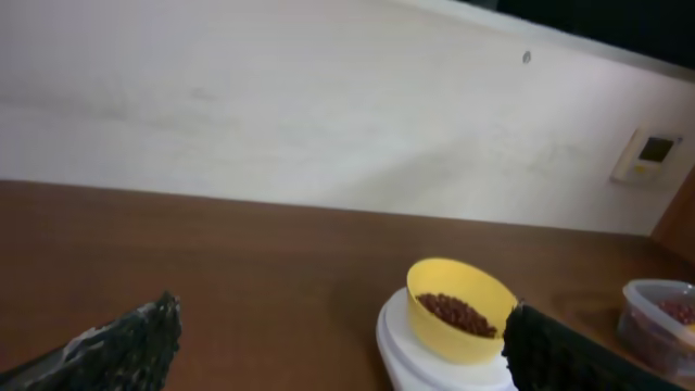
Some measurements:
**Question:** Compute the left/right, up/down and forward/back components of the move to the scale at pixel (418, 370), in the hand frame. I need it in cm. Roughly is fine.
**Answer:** 7 centimetres right; 22 centimetres down; 15 centimetres forward

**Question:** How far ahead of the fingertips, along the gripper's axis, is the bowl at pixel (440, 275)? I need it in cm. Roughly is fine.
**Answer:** 26 centimetres

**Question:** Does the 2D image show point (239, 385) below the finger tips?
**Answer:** yes

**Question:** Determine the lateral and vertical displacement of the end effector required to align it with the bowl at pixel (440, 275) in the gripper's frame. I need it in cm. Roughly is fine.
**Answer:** 11 centimetres right; 19 centimetres down

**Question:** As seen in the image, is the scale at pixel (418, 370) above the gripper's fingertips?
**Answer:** no

